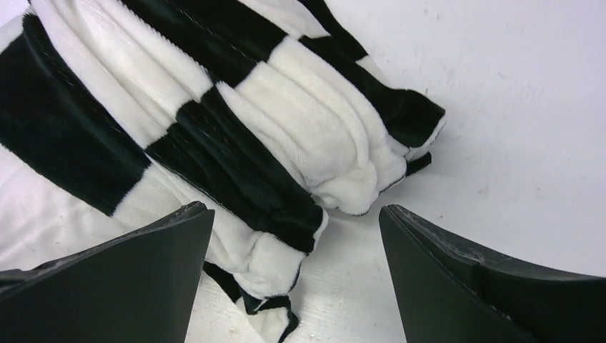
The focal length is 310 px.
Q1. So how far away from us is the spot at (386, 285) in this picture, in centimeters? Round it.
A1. 34 cm.

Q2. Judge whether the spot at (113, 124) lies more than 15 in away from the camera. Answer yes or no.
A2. No.

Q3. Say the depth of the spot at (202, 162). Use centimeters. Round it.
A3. 23 cm.

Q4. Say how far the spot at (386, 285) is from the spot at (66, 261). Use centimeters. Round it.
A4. 33 cm.

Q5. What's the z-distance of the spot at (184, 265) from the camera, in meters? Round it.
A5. 0.12 m.

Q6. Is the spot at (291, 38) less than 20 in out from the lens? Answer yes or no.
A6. Yes.

